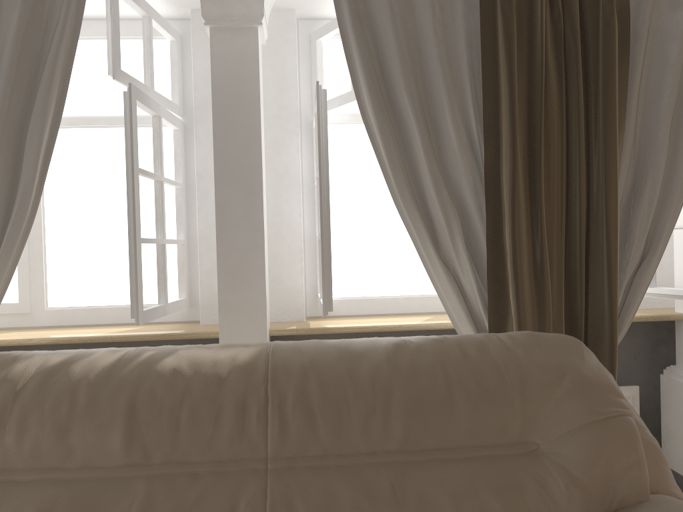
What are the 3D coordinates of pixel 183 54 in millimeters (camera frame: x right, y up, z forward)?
(-776, 992, 2909)

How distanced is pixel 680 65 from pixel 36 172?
2.36 meters

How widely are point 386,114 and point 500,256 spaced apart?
66 centimetres

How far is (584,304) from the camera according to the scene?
2.18 meters

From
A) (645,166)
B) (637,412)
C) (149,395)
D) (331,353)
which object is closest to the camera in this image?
(149,395)

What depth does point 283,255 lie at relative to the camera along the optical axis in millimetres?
2844

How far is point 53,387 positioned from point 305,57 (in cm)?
208

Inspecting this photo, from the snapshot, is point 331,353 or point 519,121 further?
point 519,121

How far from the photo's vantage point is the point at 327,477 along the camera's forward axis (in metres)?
1.32

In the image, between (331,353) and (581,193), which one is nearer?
(331,353)

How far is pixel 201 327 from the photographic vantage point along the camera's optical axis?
2750mm

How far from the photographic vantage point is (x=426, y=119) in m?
2.19

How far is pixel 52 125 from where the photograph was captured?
208cm

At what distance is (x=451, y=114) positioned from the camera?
2138 millimetres

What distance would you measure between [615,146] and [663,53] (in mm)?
457

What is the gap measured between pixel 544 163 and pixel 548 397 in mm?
995

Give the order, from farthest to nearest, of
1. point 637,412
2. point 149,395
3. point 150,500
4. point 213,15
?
point 637,412, point 213,15, point 149,395, point 150,500

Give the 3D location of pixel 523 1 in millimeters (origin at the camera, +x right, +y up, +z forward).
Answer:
(652, 909, 2113)

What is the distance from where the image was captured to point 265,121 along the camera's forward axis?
283cm

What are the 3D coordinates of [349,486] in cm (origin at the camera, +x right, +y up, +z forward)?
(2, -51, 131)

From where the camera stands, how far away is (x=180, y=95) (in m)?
2.88

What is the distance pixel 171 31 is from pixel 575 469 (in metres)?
2.49

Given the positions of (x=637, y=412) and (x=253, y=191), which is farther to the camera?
(x=637, y=412)
